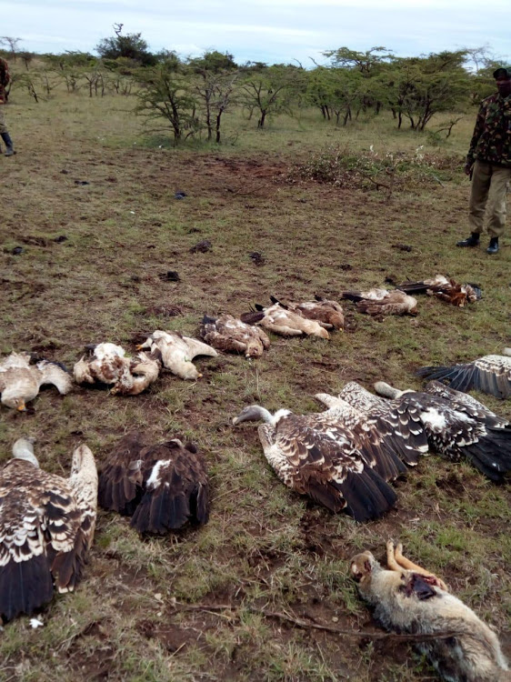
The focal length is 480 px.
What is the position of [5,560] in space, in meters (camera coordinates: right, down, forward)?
(-1.33, 1.17, 2.57)

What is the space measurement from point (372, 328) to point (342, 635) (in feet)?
12.0

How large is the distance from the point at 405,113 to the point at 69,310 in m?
16.0

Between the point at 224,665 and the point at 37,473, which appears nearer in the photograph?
the point at 224,665

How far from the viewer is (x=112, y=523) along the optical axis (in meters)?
3.13

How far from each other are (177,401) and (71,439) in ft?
3.05

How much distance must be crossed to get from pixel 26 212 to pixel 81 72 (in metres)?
15.7

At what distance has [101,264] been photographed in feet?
22.2

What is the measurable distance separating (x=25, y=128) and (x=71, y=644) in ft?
47.3

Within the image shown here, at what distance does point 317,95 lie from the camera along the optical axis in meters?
17.8

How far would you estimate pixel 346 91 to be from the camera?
1730 cm

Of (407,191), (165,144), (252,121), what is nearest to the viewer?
(407,191)

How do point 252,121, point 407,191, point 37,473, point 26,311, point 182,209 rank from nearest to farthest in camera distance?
point 37,473 < point 26,311 < point 182,209 < point 407,191 < point 252,121

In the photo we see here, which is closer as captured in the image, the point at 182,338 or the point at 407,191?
the point at 182,338

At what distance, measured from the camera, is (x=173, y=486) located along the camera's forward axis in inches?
125

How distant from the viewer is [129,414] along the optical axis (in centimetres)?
415

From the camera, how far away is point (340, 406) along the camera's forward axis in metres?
4.07

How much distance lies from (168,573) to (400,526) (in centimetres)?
155

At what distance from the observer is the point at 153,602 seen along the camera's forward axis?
2.70 metres

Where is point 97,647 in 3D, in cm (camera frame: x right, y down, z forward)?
(-80, 156, 246)

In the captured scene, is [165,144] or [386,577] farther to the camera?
[165,144]

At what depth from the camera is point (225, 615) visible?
8.75 ft

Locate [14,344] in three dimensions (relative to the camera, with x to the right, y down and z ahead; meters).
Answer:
(-2.44, 0.03, 4.89)
